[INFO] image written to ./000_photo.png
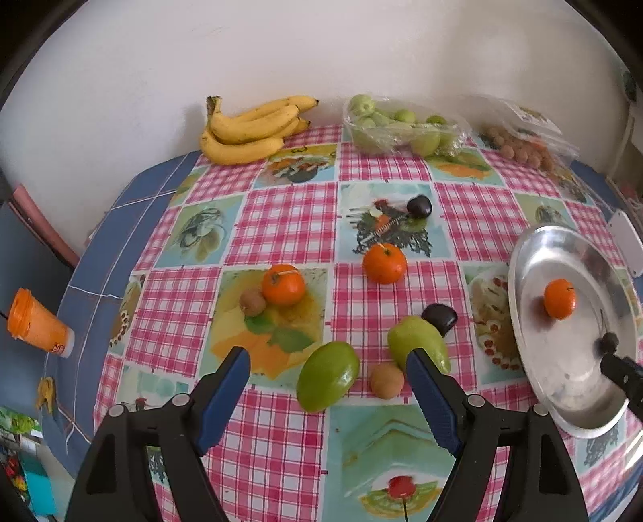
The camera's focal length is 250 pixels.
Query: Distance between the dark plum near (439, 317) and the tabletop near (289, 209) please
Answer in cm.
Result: 21.0
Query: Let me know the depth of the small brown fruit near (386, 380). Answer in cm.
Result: 16.0
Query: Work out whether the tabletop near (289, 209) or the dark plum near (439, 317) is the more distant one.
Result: tabletop
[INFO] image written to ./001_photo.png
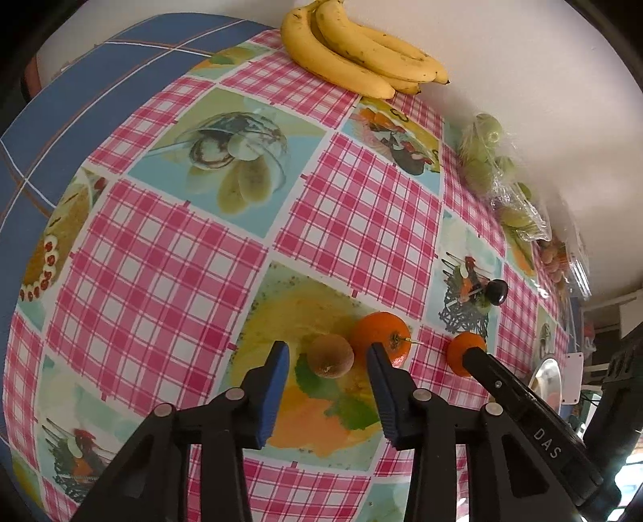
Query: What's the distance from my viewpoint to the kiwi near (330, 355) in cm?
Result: 12.5
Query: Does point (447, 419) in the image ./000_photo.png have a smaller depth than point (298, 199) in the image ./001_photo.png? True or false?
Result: true
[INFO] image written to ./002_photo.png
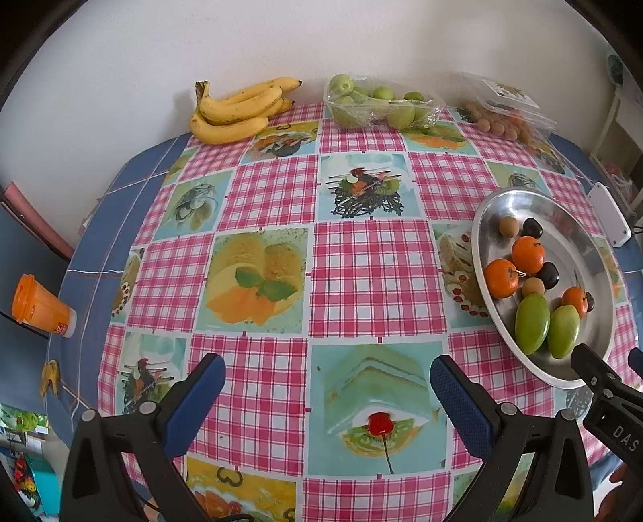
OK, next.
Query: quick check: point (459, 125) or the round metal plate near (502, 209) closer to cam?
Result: round metal plate near (502, 209)
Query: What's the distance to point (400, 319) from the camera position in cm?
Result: 21.0
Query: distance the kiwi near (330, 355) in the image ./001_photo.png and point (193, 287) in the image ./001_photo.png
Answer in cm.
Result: 8.6
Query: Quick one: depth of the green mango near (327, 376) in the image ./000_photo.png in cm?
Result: 15.8
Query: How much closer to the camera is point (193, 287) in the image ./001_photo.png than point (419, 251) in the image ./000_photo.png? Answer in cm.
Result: 10.9
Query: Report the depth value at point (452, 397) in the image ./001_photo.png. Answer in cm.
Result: 18.0
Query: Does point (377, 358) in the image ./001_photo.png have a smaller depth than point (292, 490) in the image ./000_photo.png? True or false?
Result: true
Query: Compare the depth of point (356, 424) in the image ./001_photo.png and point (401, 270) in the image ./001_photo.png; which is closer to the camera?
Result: point (356, 424) in the image ./001_photo.png
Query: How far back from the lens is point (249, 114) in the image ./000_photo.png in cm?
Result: 35.0
